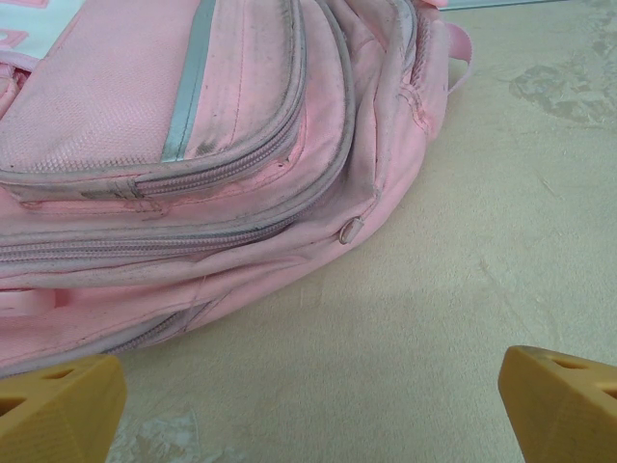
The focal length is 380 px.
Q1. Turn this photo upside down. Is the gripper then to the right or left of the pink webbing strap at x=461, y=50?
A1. right

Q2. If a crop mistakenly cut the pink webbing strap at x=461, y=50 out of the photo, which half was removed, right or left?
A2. right

